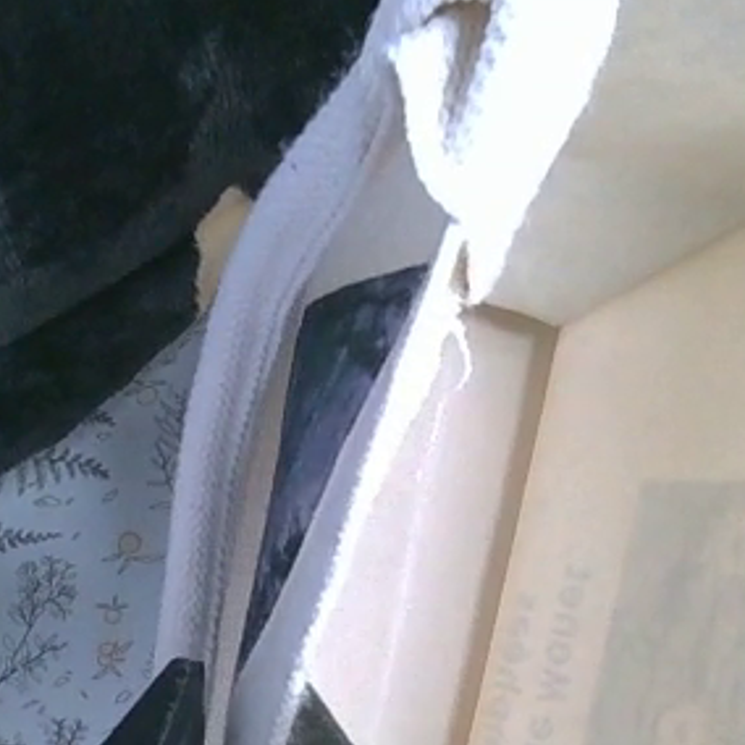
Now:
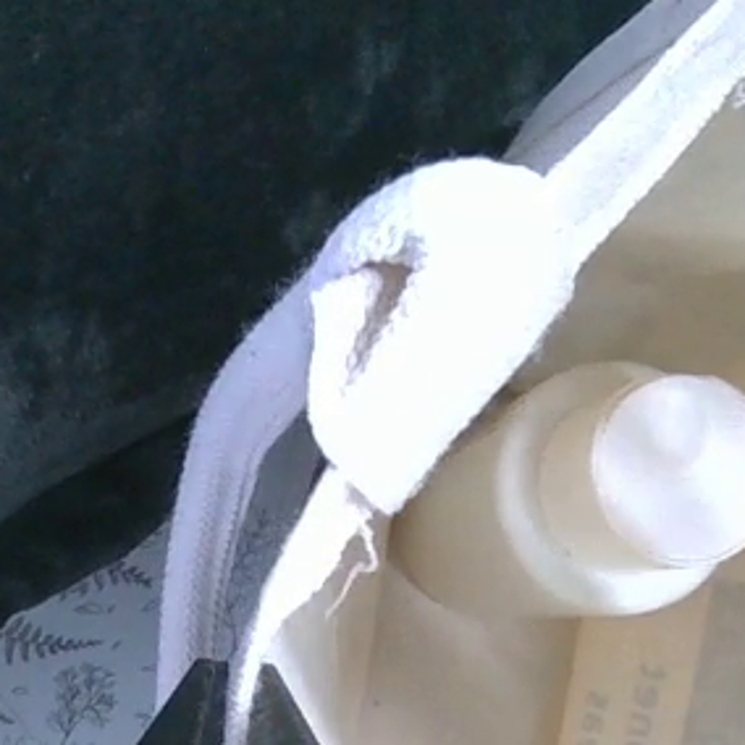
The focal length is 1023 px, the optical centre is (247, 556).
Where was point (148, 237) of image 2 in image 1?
[31, 78]
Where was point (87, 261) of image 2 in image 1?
out of view
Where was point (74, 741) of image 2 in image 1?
[37, 633]
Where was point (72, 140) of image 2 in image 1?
out of view
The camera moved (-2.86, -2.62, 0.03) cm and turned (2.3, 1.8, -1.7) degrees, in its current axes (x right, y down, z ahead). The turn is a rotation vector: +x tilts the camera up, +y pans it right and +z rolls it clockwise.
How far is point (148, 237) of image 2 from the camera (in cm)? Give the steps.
Same point in image 1: (31, 78)
Lens distortion: small
Corrected for the turn = (31, 78) rotated by (-2.3, -1.8, 1.7) degrees = (15, 118)
Disparity in x = 15 - 148 = -133 px
Pixels from centre = 15 - 247 = -232 px
Depth = (focal length * move right - pixels from centre * move ahead) / disparity = (1023 * (-2.86) - (-232) * 0.03) / (-133) = (-2925.78 - (-6.96)) / (-133) = -2918.82 / (-133) = 21.9 cm
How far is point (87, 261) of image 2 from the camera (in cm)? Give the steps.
Same point in image 1: out of view, so can't triangulate
Depth ≈ 21.2 cm
